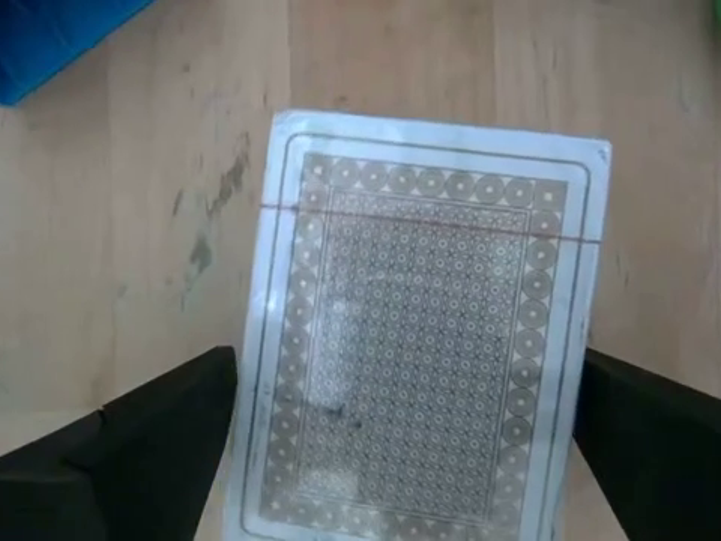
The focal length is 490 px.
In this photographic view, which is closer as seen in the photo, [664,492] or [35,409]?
[664,492]

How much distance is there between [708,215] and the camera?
0.085m

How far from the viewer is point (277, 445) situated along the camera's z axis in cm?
9.2

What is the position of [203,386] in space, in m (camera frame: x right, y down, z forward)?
(-0.028, 0.021, 0.086)

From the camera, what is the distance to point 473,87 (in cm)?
8.8

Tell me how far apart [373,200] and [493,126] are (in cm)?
2.5

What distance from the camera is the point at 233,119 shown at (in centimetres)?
9.1

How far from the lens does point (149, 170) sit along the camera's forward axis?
93 millimetres

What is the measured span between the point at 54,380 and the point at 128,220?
1.43 inches

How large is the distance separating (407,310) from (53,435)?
2.30 inches

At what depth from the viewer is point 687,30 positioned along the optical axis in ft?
0.276

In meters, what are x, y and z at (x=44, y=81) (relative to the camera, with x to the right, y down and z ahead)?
(-0.063, -0.038, 0.095)

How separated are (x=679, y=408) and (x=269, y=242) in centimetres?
7.2

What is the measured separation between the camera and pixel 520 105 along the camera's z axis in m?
0.087

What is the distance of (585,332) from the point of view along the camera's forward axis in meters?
0.087

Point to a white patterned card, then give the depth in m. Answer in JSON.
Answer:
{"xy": [424, 325], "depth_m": 0.089}
